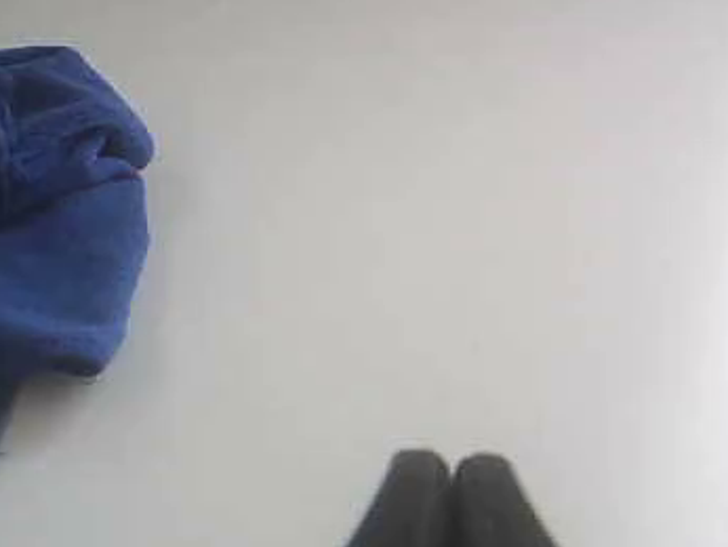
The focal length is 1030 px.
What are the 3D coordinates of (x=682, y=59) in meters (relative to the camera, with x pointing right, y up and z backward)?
(0.181, 0.122, -0.577)

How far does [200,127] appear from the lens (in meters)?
0.499

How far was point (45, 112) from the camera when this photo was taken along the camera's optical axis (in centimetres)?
41.1

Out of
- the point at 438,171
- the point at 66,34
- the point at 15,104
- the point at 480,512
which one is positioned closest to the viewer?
the point at 480,512

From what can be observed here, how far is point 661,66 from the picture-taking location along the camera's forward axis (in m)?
0.568

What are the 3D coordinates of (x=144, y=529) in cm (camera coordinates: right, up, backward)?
(-6.3, -7.4, -30.9)

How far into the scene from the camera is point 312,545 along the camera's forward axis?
30.5 centimetres

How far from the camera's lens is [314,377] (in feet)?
1.186

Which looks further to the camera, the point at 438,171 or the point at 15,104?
the point at 438,171

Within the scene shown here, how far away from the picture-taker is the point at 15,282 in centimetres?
37.1

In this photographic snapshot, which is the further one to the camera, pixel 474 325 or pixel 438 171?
pixel 438 171

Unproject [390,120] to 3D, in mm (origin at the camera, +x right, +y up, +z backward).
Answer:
(13, 75, -508)

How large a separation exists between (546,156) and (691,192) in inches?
2.73

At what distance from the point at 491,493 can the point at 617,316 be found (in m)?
0.299

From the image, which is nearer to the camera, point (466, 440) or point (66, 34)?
point (466, 440)

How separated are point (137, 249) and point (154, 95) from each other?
0.143m

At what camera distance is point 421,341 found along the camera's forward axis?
37.7 centimetres

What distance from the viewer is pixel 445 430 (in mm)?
342

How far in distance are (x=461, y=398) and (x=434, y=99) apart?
0.218 m

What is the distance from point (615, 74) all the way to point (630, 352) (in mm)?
235

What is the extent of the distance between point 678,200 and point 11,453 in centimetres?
29.3

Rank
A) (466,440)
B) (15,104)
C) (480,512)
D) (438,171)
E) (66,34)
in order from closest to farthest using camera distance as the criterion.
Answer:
(480,512) → (466,440) → (15,104) → (438,171) → (66,34)

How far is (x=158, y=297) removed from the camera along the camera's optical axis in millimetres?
395
